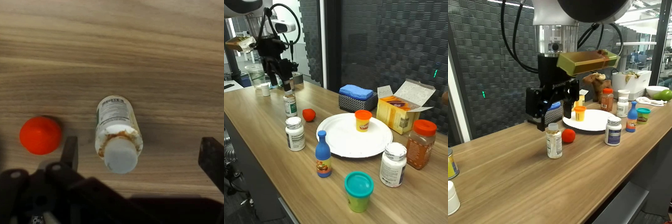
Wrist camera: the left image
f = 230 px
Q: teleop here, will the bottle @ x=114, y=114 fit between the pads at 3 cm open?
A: no
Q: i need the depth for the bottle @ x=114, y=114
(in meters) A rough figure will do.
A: Around 0.21 m.
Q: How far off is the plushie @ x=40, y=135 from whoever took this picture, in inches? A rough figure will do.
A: The depth is 9 in.
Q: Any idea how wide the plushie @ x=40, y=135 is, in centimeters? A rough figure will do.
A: Maybe 4 cm.
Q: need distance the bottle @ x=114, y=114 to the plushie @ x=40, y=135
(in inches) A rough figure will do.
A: They're about 3 in apart.
